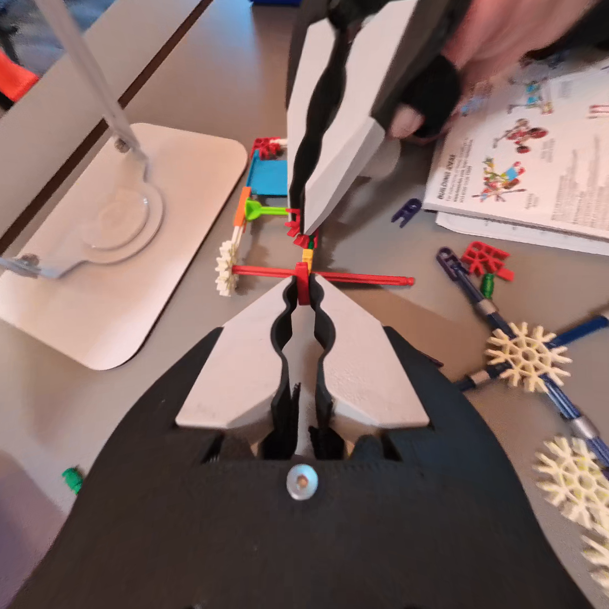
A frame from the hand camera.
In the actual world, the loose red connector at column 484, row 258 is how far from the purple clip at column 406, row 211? 61 millimetres
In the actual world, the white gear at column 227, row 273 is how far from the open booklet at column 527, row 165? 209 millimetres
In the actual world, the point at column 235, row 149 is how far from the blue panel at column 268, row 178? 58 millimetres
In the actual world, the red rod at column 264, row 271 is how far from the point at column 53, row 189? 268 millimetres
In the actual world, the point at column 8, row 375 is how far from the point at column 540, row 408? 365 millimetres
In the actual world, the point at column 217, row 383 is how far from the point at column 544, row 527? 174 millimetres
